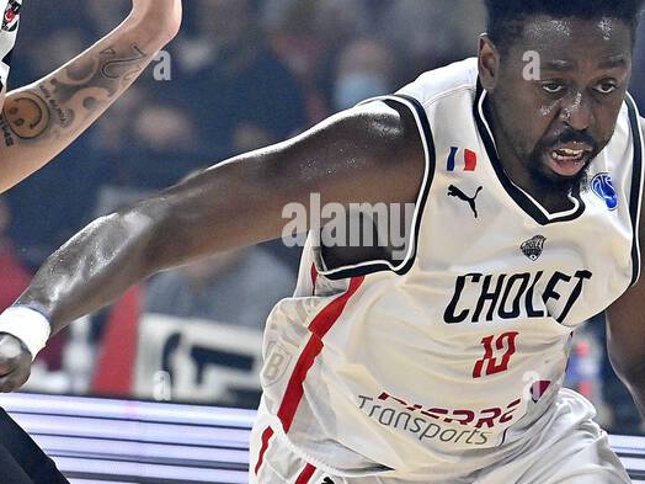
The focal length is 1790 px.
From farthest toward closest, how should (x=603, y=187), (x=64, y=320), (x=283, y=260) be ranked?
(x=283, y=260)
(x=603, y=187)
(x=64, y=320)

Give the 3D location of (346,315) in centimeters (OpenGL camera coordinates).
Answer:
(4, -12, -301)

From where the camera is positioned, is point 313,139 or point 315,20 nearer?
point 313,139

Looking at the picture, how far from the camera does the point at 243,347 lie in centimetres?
470

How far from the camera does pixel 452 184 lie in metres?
2.91

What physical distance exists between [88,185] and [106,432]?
2.25m

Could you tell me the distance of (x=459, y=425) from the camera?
3004 mm

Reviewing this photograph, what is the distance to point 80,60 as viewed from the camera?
3.17m

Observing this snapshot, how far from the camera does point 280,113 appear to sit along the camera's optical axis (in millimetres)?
6371

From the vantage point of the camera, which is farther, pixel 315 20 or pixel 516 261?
pixel 315 20

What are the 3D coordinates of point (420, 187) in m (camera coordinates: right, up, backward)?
(0.16, 0.09, -2.90)

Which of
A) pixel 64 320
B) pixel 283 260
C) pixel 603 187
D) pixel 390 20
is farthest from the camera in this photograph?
pixel 390 20

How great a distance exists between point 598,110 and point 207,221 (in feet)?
2.08

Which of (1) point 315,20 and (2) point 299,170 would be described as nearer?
(2) point 299,170

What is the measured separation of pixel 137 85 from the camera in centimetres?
639

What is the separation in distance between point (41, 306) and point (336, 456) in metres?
0.75

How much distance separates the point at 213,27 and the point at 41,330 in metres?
4.21

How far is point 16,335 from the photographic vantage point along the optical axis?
7.90ft

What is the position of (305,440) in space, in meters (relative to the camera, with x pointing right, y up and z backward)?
(-0.03, -0.34, -3.09)

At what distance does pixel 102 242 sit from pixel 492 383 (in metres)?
0.74

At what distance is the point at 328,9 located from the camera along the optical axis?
7012 millimetres

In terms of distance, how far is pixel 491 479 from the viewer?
3023mm

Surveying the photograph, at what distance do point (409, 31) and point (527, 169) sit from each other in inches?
157
